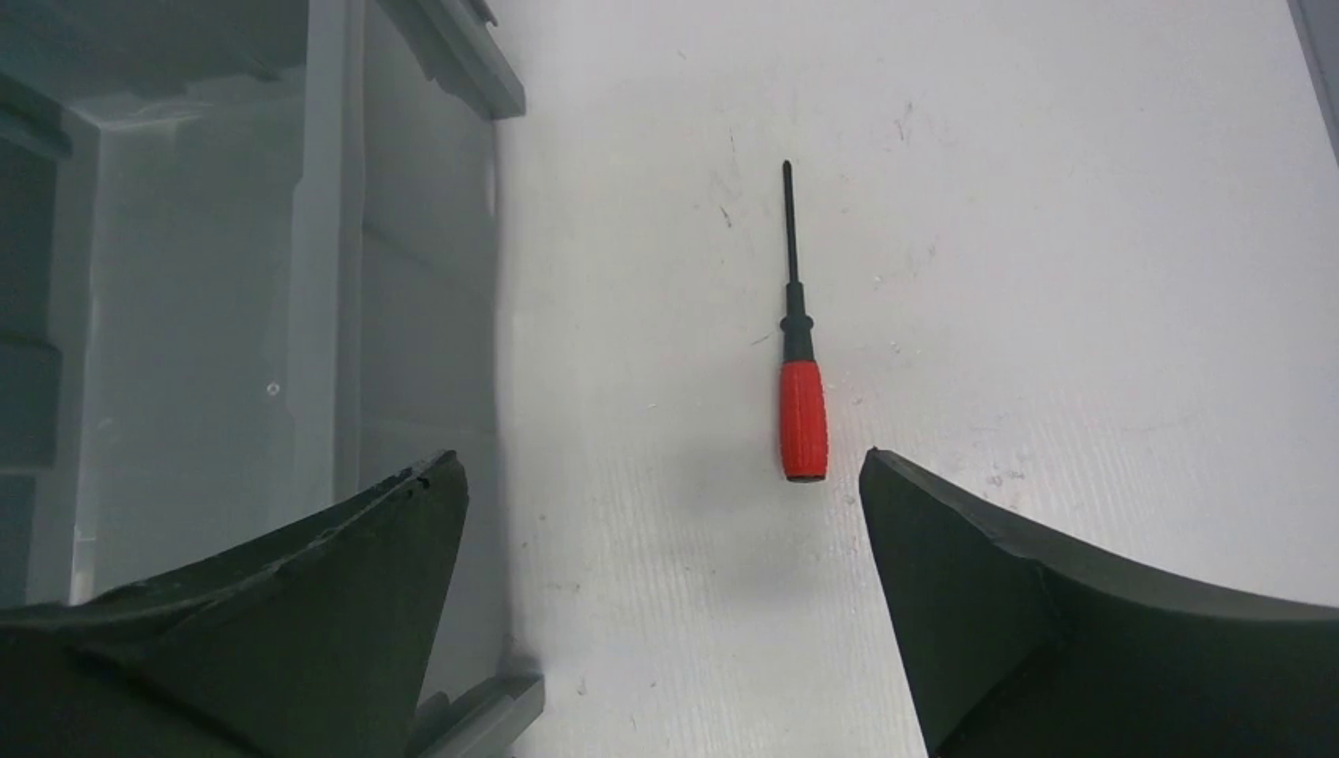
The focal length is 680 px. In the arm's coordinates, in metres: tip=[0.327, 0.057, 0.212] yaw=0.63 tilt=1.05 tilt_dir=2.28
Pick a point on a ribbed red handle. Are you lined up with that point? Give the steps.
Ribbed red handle: pixel (801, 382)
Spot straight below the gripper: (717, 483)
Offset right in the picture: about 0.041 m
Offset up in the picture: about 0.047 m
Picture right, in the arm's axes = (cos(yaw), sin(yaw)) = (cos(0.63), sin(0.63)) = (0.808, 0.589)
Picture up, in the arm's axes = (-sin(yaw), cos(yaw)) = (-0.589, 0.808)
Move = offset right * picture right + offset up * picture up = 0.041 * (0.808, 0.589) + 0.047 * (-0.589, 0.808) = (0.005, 0.062) m
New position = tip + move = (0.327, 0.057) + (0.005, 0.062) = (0.332, 0.119) m
Length of the move = sqrt(0.005^2 + 0.062^2) = 0.062 m
Lined up (within 0.02 m)? 0.062 >= 0.02, so no
